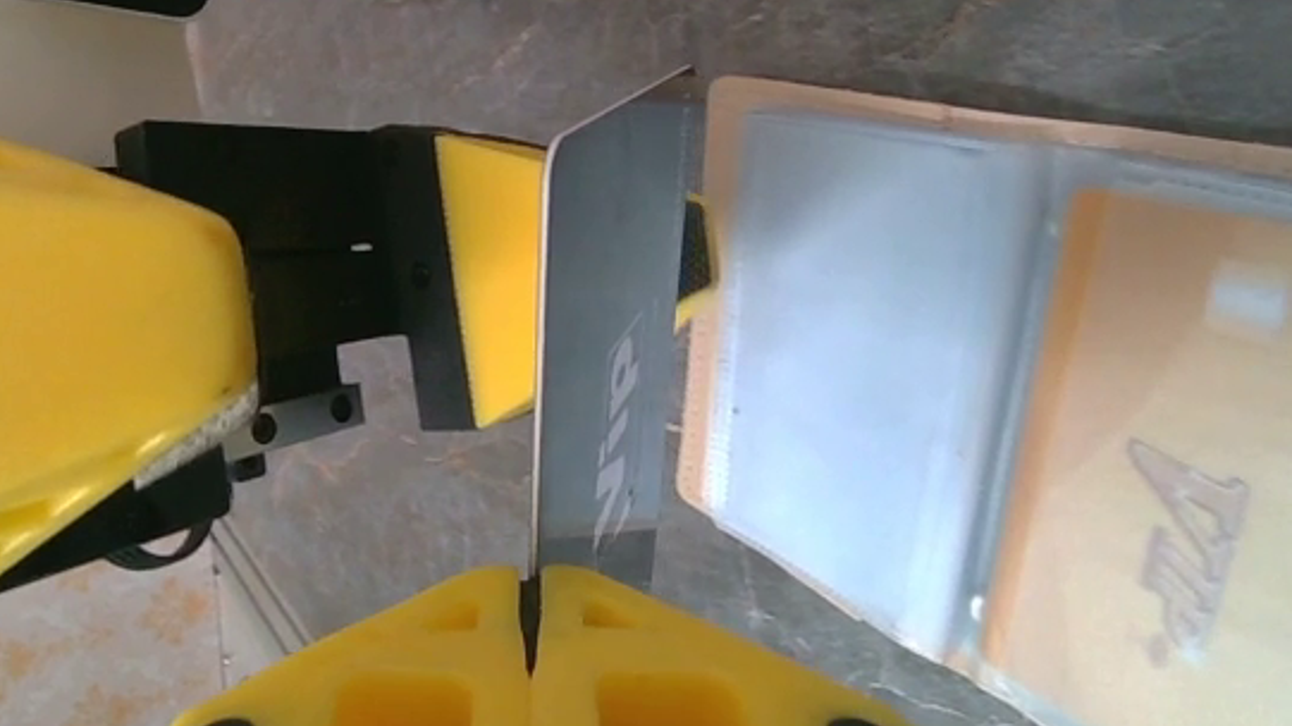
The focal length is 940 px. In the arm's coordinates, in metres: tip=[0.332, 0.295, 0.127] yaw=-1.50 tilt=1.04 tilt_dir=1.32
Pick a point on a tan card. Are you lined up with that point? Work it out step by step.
Tan card: pixel (1173, 488)
Spot straight below the gripper: (1081, 428)
Error right in the picture ≈ 0.014 m
Error up in the picture ≈ -0.005 m
Picture right, in the arm's axes = (cos(yaw), sin(yaw)) = (cos(-1.50), sin(-1.50)) = (0.071, -0.997)
Picture up, in the arm's axes = (-sin(yaw), cos(yaw)) = (0.997, 0.071)
Move = error right × picture right + error up × picture up = 0.014 × (0.071, -0.997) + (-0.005) × (0.997, 0.071) = (-0.004, -0.014) m
Target = tip + move = (0.332, 0.295) + (-0.004, -0.014) = (0.328, 0.281) m
Length of the move = √((-0.004)² + (-0.014)²) = 0.015 m
Lined up (within 0.02 m)? 0.015 < 0.02, so yes
